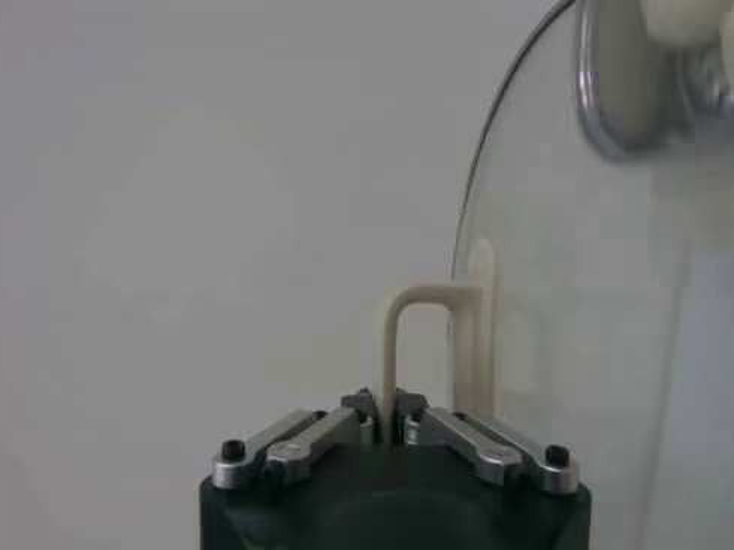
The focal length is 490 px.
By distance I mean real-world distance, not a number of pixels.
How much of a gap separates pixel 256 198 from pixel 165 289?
15.6 centimetres

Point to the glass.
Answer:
(585, 344)

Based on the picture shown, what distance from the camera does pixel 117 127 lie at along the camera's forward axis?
1.895 ft

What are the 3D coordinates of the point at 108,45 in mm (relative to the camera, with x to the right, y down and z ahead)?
(-305, -270, 572)

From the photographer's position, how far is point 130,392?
1.952 ft

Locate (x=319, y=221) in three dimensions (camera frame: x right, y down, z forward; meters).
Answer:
(-0.055, -0.060, 0.563)

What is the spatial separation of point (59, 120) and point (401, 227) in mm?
430

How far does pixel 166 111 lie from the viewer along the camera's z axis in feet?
1.87

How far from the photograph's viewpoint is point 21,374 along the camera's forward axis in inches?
23.89

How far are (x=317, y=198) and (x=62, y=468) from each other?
1.539ft

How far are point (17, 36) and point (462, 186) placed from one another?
1.831ft

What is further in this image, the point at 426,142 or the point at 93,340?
the point at 93,340

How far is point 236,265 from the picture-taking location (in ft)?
1.88

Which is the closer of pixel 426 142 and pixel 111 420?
pixel 426 142

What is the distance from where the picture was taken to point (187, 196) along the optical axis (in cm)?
57.5

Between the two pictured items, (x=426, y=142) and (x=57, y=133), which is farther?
(x=57, y=133)

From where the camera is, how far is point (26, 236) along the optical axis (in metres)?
0.60

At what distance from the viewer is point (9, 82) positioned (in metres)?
0.58
